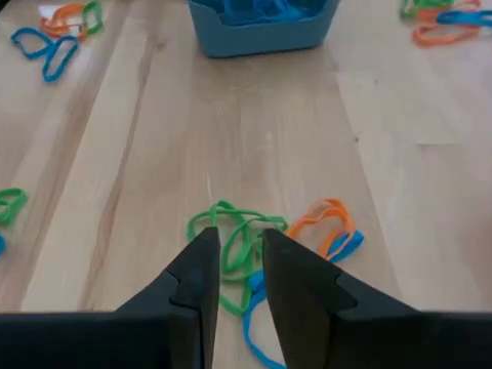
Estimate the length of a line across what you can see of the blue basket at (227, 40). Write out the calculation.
Actual span ≈ 13.1 cm
Opposite edges: (195, 28), (327, 28)
Span in the image = 327 - 195 = 132 px
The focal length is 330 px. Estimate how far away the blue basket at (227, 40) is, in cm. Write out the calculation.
Depth = focal length × actual span / span in the image = 330 × 13.1 / 132 = 32.8 cm
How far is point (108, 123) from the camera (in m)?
0.302
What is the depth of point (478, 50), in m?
0.332
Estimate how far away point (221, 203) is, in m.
0.236
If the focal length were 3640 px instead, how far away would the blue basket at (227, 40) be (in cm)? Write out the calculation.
Depth = focal length × actual span / span in the image = 3640 × 13.1 / 132 = 361.2 cm
